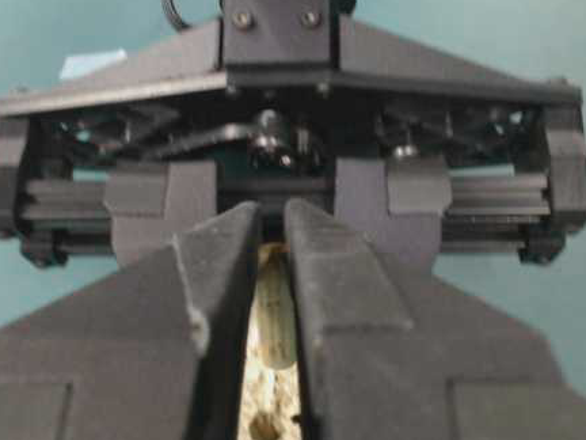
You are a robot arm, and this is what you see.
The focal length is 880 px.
How far is the surface at [285, 56] from me, looking through this camera in inches?
The surface at [285, 56] sits about 8.0 in away.
From the camera's point of view, is the surface at [183, 114] more than 15 in away? Answer yes or no.
No.
How far from the camera would you say the surface at [548, 162] is in inches?
It's roughly 8.4 in from the lens.
How far into the scene is the surface at [498, 93], counting from the camera in inches?
Around 8.3 in.
From this vantage point, how far off is the surface at [91, 120] in inches?
Somewhere near 8.8 in.
